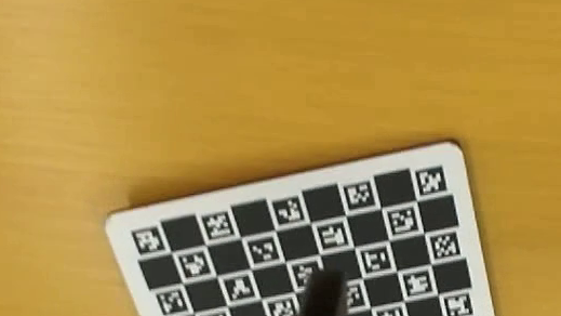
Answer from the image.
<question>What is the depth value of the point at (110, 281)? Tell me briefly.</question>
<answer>The camera is separated from the point at (110, 281) by 19.3 inches.</answer>
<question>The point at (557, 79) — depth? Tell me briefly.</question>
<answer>The distance between the lens and the point at (557, 79) is 15.5 inches.</answer>
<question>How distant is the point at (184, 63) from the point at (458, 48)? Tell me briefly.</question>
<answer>The straight-line distance between the point at (458, 48) and the point at (184, 63) is 5.6 inches.</answer>
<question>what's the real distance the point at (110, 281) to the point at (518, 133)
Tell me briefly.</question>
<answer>The 3D distance between the point at (110, 281) and the point at (518, 133) comes to 10.0 inches.</answer>
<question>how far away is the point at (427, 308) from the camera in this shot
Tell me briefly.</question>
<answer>The estimated depth of the point at (427, 308) from the camera is 17.8 inches.</answer>
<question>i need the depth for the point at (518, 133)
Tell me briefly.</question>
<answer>The estimated depth of the point at (518, 133) from the camera is 16.1 inches.</answer>
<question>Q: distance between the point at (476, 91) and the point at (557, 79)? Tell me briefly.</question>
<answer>Measured point to point, the point at (476, 91) and the point at (557, 79) are 1.7 inches apart.</answer>
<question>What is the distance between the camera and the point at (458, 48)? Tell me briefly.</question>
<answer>Seen from the camera, the point at (458, 48) lies at a depth of 15.6 inches.</answer>
